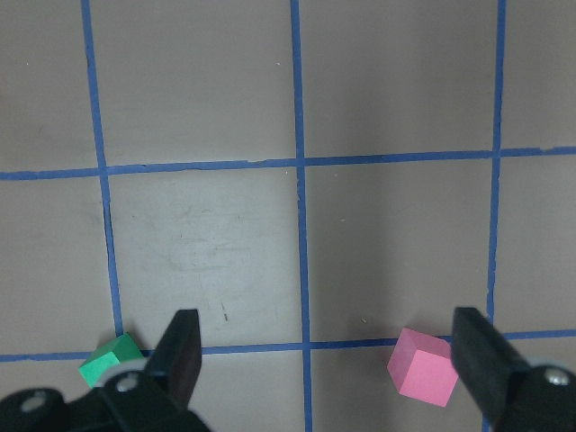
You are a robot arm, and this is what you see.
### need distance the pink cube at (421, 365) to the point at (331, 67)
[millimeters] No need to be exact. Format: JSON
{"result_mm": 362}

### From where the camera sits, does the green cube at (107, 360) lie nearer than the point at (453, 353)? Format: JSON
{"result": false}

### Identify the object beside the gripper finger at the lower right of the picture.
It is a pink cube.

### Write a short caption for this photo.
Two coloured blocks sit near a robot gripper's fingers on a grey surface marked with a grid.

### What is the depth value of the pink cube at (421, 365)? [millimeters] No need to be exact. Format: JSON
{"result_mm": 486}

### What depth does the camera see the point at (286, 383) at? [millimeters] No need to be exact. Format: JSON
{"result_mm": 553}

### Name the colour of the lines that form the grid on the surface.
Blue

